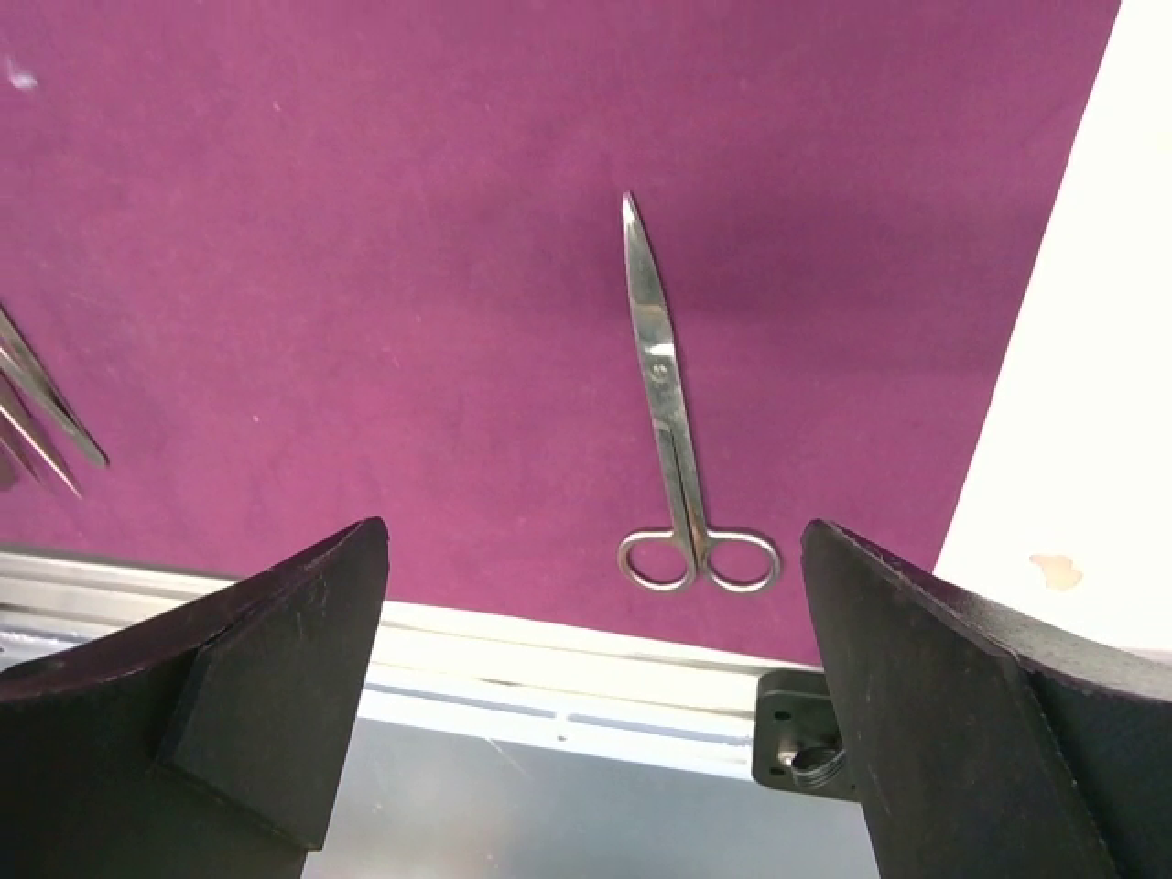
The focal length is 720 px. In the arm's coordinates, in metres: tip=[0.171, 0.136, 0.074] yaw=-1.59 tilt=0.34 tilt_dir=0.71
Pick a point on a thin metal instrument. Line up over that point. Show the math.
Thin metal instrument: at (689, 535)
Going straight down, the gripper lands at: (649, 383)
Gap right in the picture ≈ 0.014 m
Gap up in the picture ≈ -0.055 m
Picture right, in the arm's axes = (cos(yaw), sin(yaw)) = (cos(-1.59), sin(-1.59)) = (-0.019, -1.000)
Picture up, in the arm's axes = (-sin(yaw), cos(yaw)) = (1.000, -0.019)
Move = gap right × picture right + gap up × picture up = 0.014 × (-0.019, -1.000) + (-0.055) × (1.000, -0.019) = (-0.055, -0.013) m
Goal = tip + move = (0.171, 0.136) + (-0.055, -0.013) = (0.116, 0.123) m
Length of the move = √((-0.055)² + (-0.013)²) = 0.057 m
Lined up before the move (within 0.02 m)? 0.057 ≥ 0.02, so no
